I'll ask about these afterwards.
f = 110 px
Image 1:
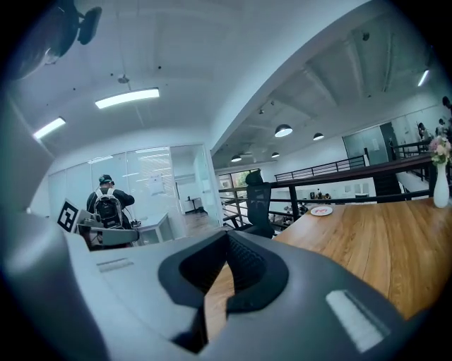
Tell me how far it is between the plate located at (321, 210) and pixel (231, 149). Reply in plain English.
5.70 m

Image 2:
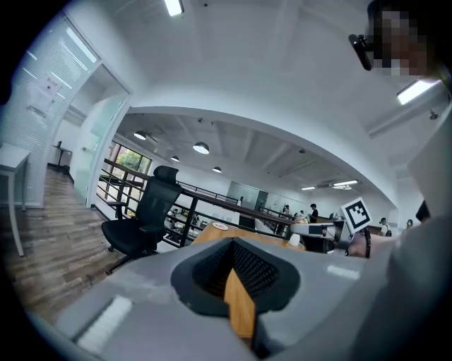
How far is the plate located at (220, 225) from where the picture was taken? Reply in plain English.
I'd estimate 0.98 m.

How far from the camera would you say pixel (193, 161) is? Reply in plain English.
7.01 m from the camera.

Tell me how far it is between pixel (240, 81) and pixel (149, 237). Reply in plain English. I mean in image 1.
Just about 3.60 m.

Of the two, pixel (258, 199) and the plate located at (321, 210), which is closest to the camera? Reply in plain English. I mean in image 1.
The plate located at (321, 210) is in front.

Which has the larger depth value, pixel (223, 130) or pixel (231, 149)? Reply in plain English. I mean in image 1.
It's pixel (231, 149).

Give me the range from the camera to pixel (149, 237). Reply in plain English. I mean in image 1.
Depth: 2.00 m.

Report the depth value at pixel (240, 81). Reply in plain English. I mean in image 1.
1.30 m, roughly.

